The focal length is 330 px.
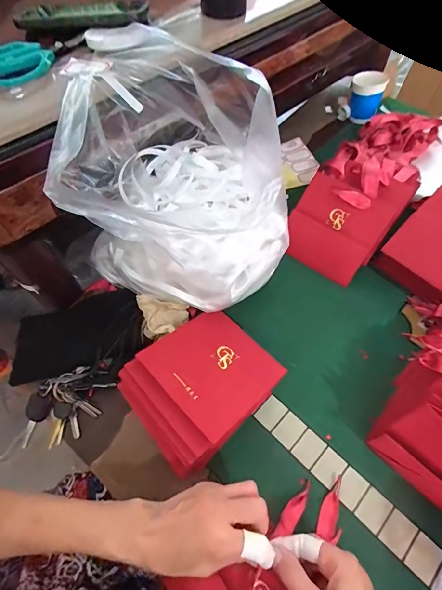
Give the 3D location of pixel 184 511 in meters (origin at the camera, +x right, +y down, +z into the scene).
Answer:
(-0.033, 0.196, 0.301)

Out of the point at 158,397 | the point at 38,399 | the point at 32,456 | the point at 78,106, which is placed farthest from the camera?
the point at 32,456

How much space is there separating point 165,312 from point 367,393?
0.303 m

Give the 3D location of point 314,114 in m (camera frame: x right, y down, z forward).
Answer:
(0.217, -0.420, 0.774)

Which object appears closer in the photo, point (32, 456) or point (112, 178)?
point (112, 178)

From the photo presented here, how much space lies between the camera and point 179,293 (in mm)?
425

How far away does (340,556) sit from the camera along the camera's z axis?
0.969 feet

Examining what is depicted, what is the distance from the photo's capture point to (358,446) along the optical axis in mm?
418

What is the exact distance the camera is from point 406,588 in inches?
13.62

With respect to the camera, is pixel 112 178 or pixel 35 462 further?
pixel 35 462

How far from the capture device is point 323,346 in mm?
492

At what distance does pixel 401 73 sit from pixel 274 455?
1.257 metres

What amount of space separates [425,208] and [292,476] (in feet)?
1.388

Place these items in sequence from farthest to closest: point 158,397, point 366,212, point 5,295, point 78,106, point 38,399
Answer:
point 5,295, point 366,212, point 38,399, point 158,397, point 78,106

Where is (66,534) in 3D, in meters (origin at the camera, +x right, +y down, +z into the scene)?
(-0.139, 0.216, 0.300)

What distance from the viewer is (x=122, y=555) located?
28.9 cm

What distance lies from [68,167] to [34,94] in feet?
0.421

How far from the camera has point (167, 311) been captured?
1.594ft

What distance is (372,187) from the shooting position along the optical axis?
1.654ft

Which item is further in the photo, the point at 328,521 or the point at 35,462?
the point at 35,462

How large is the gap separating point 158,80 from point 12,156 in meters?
0.196

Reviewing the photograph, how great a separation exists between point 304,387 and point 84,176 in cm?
37.9

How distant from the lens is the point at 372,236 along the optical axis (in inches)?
20.41
